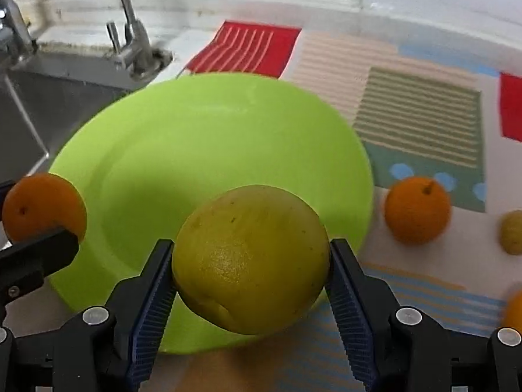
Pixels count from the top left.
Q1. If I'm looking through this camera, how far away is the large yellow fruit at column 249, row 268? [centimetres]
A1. Approximately 9.3 cm.

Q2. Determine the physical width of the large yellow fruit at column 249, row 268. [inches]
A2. The large yellow fruit at column 249, row 268: about 1.8 in.

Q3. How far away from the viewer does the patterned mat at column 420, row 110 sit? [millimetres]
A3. 272 mm from the camera.

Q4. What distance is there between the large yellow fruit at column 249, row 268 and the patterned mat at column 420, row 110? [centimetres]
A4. About 23.6 cm.

